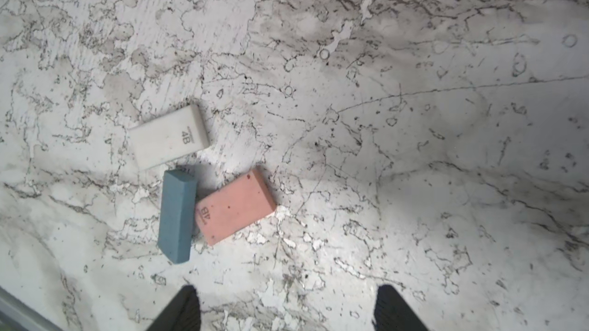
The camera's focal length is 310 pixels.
<question>When a scanner sweeps this picture from top to bottom, does it reach the white eraser at 173,136 earlier than the pink eraser at 241,203?</question>
<answer>yes</answer>
<question>Does the blue eraser at 179,184 lie within pixel columns width / 2 to width?</question>
<answer>no</answer>
